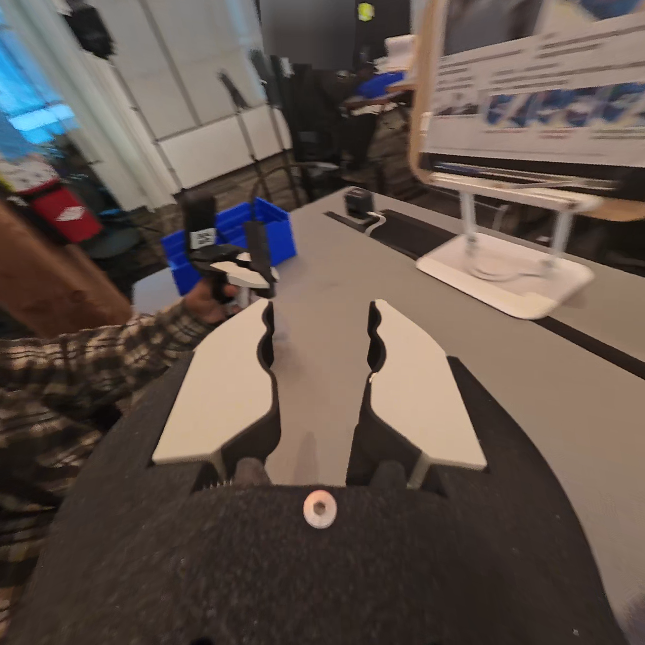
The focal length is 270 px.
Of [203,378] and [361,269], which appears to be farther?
[361,269]

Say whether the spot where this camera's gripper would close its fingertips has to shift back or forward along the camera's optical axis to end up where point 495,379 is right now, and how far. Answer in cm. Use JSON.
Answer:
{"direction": "forward", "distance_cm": 19.7}

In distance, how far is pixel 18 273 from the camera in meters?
0.658

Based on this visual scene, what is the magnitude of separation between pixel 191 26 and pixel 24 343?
533.7cm

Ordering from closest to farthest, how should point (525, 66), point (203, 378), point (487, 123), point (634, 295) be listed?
point (203, 378), point (525, 66), point (487, 123), point (634, 295)

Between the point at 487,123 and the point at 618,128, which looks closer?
the point at 618,128

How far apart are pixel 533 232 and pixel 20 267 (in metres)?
2.380

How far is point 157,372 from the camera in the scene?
1.533ft

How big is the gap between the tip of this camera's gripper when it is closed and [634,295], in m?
0.499

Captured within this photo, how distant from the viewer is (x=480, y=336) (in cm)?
39.0

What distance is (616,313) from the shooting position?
367mm

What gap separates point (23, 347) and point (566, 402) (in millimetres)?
736

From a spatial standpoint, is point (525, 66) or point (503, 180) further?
point (503, 180)

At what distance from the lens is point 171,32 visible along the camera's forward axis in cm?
361.2

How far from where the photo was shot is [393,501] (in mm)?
50

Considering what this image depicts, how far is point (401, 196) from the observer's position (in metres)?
2.549

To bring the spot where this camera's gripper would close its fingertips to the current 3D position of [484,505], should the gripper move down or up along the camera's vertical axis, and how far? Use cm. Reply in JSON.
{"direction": "down", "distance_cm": 4.6}

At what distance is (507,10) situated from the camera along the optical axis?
0.952 ft

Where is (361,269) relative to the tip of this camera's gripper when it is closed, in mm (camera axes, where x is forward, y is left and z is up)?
(431, -84, 104)

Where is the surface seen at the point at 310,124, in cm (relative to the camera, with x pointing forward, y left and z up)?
(227.3, 9.7, 166.0)

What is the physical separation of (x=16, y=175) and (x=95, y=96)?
4334 mm

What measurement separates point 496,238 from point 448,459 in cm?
61.4

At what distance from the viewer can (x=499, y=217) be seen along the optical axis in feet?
6.313

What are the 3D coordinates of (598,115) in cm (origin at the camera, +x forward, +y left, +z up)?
(26.4, -27.0, 20.2)

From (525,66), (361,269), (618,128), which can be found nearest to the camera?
(618,128)

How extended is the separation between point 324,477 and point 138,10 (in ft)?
18.428

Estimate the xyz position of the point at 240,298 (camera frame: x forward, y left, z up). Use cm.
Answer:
(38.3, 11.6, 3.5)
